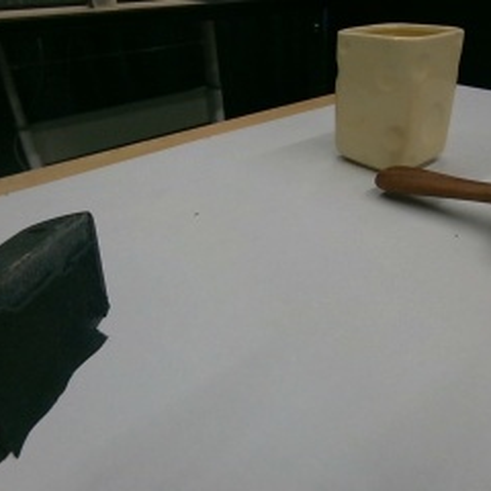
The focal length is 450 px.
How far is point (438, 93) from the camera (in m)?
0.361
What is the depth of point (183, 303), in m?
0.244
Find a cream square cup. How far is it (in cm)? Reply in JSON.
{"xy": [397, 58], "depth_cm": 33.1}
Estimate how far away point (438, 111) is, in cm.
37.2
